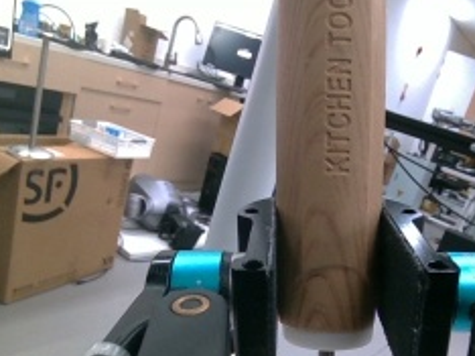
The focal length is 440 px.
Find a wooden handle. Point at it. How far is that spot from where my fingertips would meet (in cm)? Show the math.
Where the fingertips would meet: pixel (321, 248), depth ≈ 11.4 cm
Wooden handle: pixel (329, 5), depth ≈ 9.6 cm
Ahead = object depth - fingertip depth = 9.6 - 11.4 = -1.8 cm
Right of the fingertips ≈ 0.0 cm
Down from the fingertips ≈ -5.4 cm
Straight-line distance = √(ahead² + right² + down²) = √((-1.8)² + 0.0² + (-5.4)²) = 5.7 cm
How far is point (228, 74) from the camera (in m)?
3.50
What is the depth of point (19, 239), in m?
1.46
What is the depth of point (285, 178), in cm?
9.9
